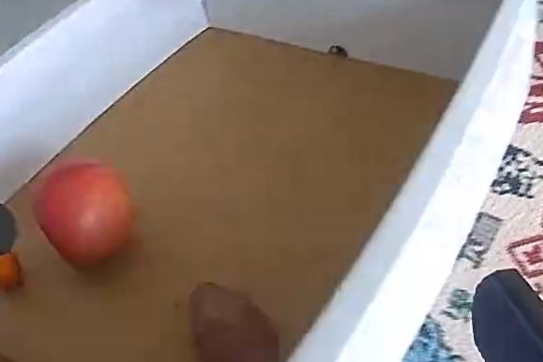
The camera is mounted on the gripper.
(1) Compared with the spot now at the image centre, does the red apple slip out of the picture later or earlier when the camera turns left?
Solution: Later
(2) To tow the red apple toward the nearer side edge of the picture, do you pull it left?
Solution: Yes
